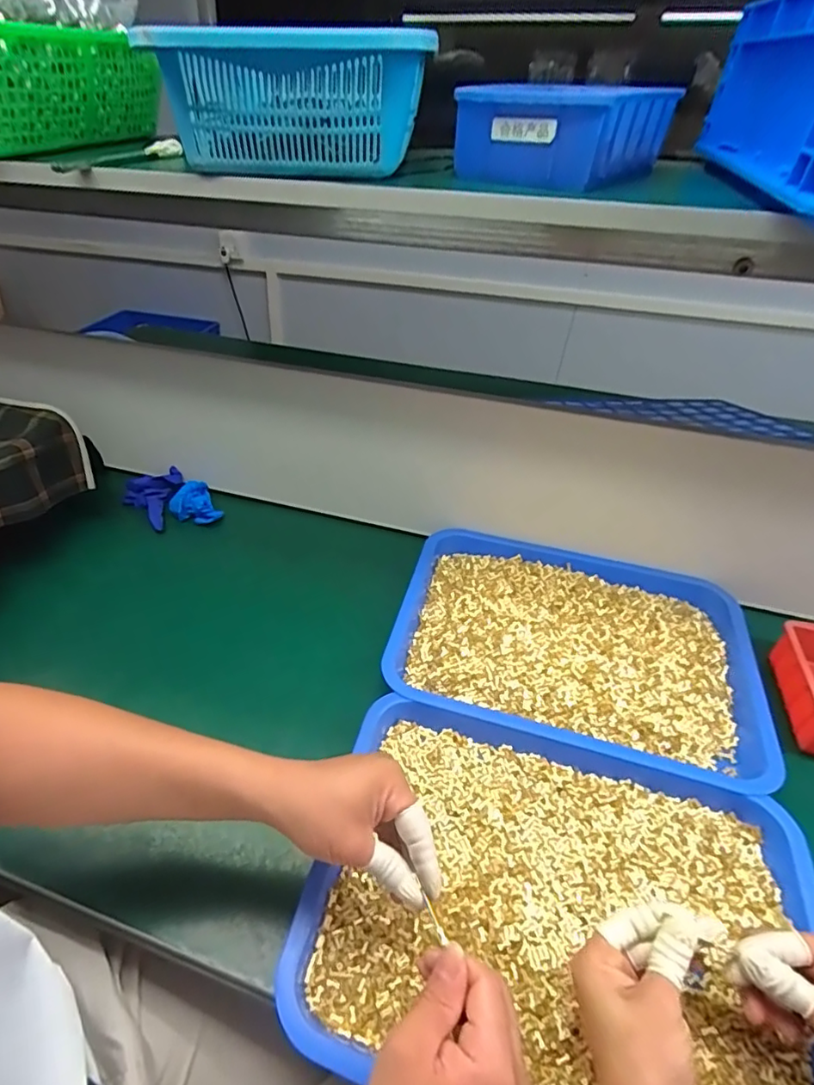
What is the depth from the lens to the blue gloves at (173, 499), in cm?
87.0
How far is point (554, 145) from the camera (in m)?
0.457
